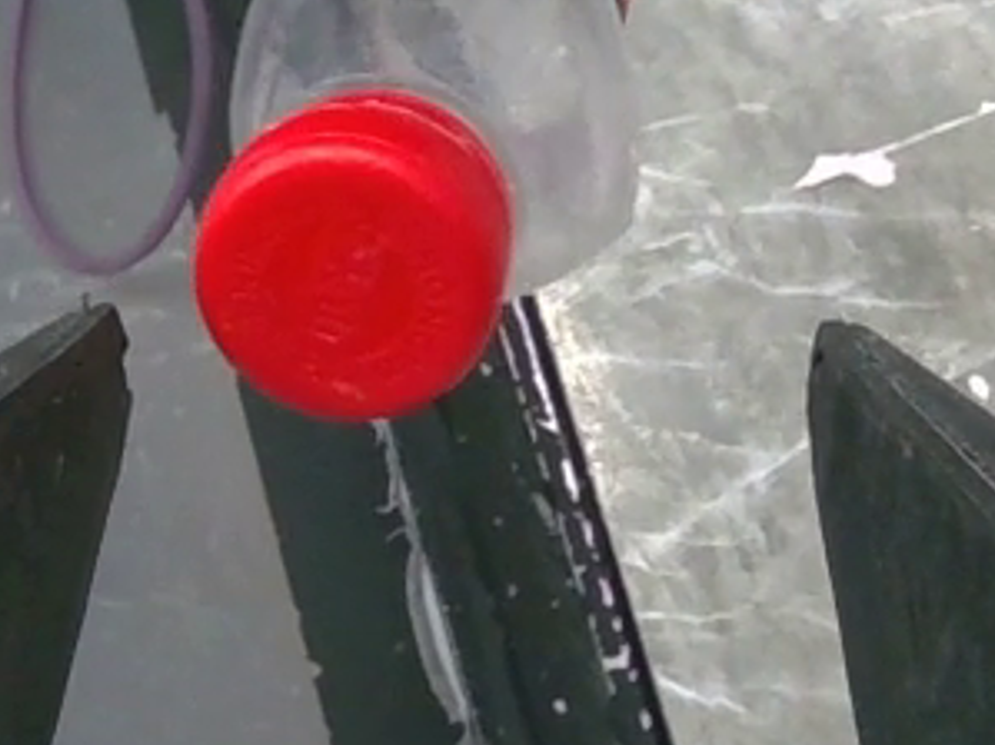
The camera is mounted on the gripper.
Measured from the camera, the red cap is 142 mm away.
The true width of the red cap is 31 mm.
